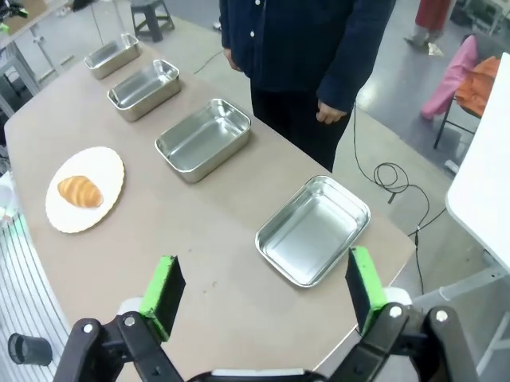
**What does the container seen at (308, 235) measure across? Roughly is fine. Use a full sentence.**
The container seen at (308, 235) measures 7in across.

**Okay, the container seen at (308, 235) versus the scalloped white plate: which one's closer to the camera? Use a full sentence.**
When the container seen at (308, 235) and the scalloped white plate are compared by distance to the camera, the closer is the container.

